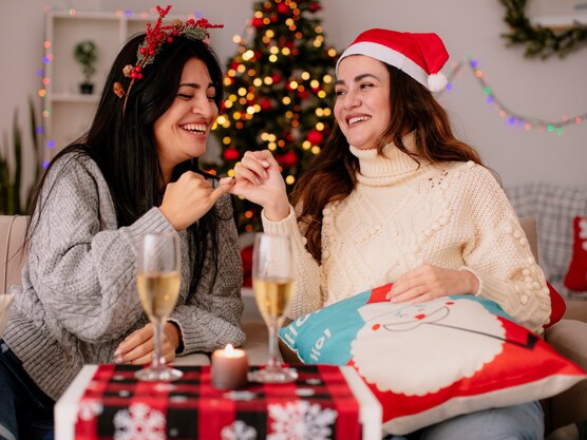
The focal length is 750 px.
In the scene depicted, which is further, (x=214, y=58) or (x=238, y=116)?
(x=238, y=116)

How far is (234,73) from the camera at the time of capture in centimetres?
428

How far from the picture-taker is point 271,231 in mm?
1801

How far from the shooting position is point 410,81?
6.76ft

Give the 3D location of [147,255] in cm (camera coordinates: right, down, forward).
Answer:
(-21, 5, 108)

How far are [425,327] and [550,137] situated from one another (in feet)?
12.0

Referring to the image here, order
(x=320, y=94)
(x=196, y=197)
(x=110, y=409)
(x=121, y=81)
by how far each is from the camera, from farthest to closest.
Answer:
(x=320, y=94)
(x=121, y=81)
(x=196, y=197)
(x=110, y=409)

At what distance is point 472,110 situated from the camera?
15.7 feet

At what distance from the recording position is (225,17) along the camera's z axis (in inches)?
189

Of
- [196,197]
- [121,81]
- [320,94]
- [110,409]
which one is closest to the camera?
[110,409]

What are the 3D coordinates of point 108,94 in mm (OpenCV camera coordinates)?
(-471, -319, 1911)

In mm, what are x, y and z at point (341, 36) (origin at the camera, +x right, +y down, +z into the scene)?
(305, -1165, 4782)

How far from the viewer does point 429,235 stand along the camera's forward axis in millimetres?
1852

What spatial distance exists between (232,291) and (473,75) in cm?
330

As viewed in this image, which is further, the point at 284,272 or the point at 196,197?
the point at 196,197

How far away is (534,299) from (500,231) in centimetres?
18

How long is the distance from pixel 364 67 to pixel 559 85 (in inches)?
121

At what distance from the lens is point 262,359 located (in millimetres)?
1654

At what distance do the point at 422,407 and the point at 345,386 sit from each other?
1.15 feet

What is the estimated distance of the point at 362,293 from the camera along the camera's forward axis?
5.37ft

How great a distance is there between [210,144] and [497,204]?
309 centimetres

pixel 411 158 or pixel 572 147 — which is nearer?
pixel 411 158

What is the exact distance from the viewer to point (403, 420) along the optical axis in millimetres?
1419
